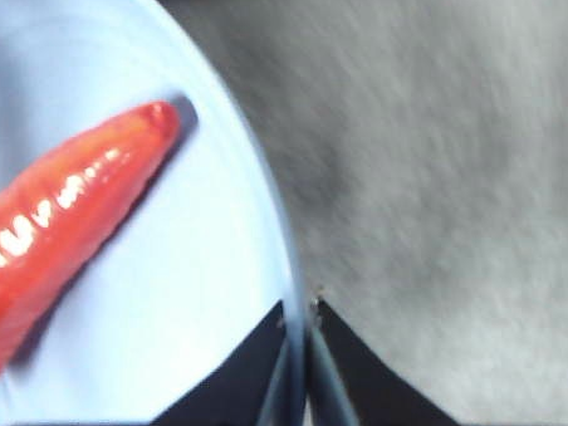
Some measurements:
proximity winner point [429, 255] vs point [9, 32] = Point [9, 32].
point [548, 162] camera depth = 18.2 cm.
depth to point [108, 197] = 16.0 cm.
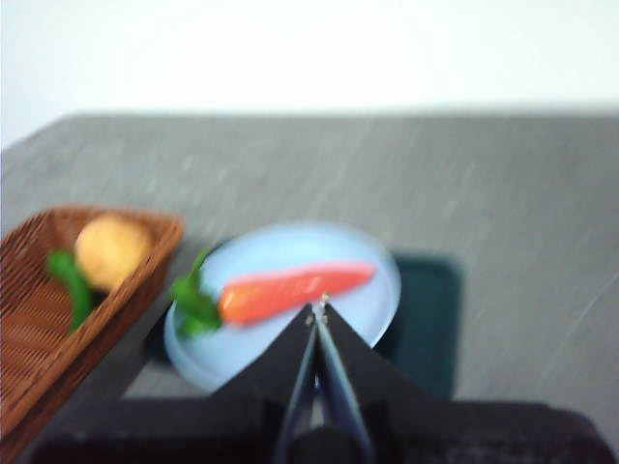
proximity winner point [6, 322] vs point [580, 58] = Point [6, 322].
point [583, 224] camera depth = 45.4 cm.
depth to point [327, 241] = 44.4 cm.
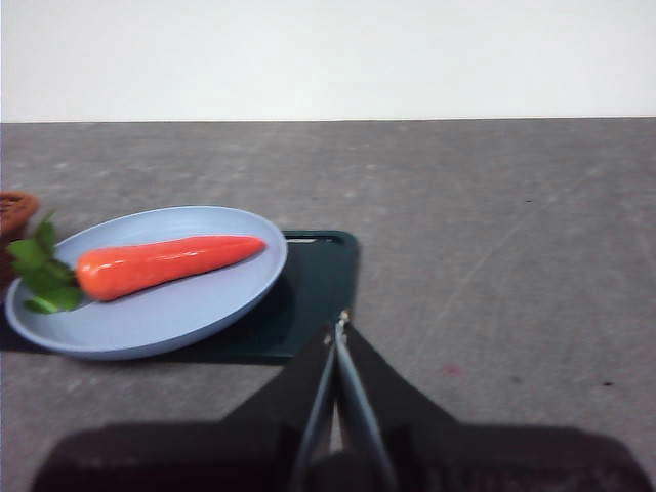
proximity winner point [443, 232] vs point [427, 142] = Point [443, 232].
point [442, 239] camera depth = 42.7 cm.
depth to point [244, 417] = 7.9 cm.
